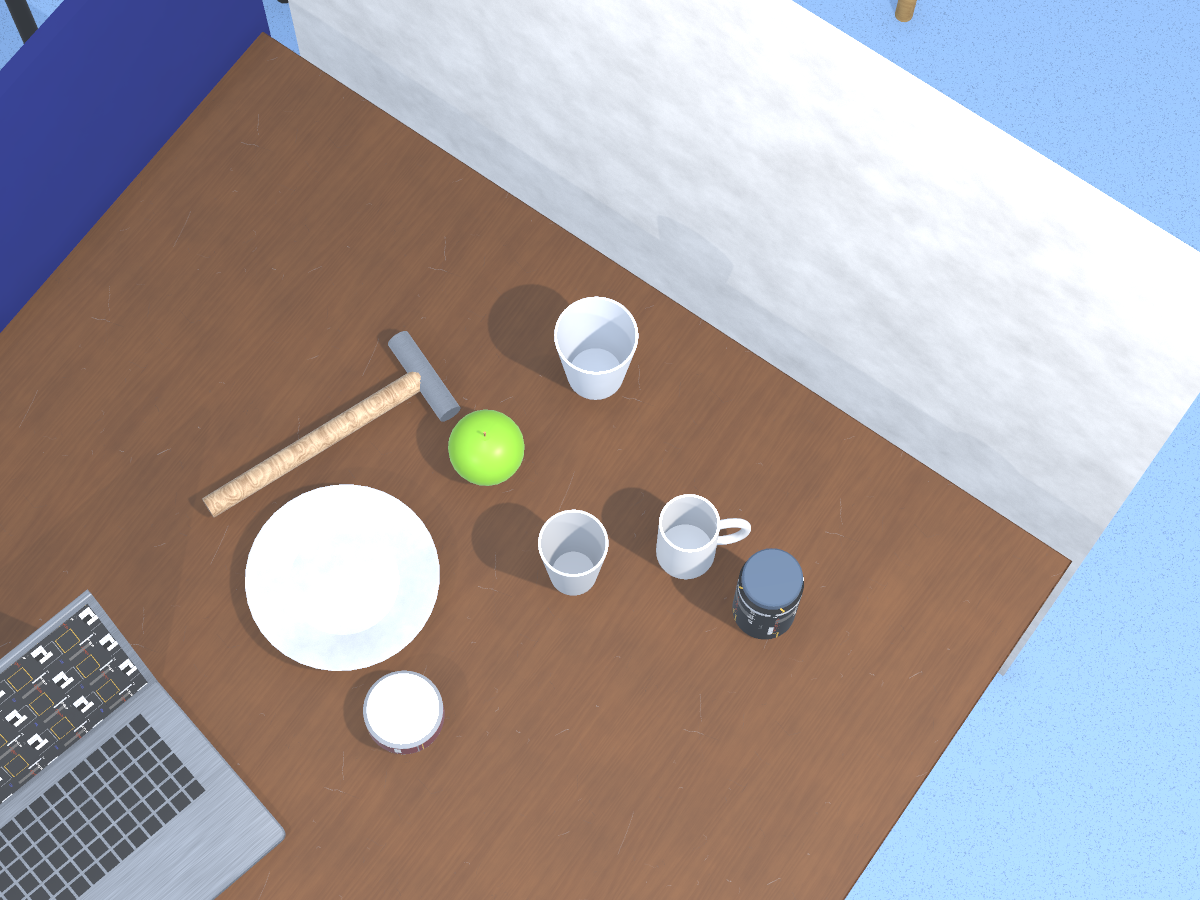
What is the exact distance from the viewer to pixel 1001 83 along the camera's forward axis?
3575mm

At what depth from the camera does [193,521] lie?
258.9 centimetres

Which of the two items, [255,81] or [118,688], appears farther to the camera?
[255,81]

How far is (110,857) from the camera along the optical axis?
8.036 ft

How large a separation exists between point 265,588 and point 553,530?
0.324m

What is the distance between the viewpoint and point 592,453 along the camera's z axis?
2.620m

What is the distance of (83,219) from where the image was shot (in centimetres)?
267.7

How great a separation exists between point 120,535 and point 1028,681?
1.331 meters

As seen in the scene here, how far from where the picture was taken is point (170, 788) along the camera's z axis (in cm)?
247.5

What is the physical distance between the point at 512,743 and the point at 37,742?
496 mm

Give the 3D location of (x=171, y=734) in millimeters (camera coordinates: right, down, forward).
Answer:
(-456, 303, 2495)

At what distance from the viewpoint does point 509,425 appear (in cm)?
256.0

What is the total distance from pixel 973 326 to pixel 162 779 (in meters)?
0.974

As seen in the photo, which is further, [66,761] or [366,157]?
[366,157]

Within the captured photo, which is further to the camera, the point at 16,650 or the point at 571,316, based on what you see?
the point at 571,316

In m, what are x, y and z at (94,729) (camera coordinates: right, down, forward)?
(-0.538, 0.297, 2.492)

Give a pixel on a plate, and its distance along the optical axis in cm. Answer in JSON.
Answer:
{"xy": [342, 577], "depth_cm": 256.4}

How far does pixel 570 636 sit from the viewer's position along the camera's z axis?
8.361 ft
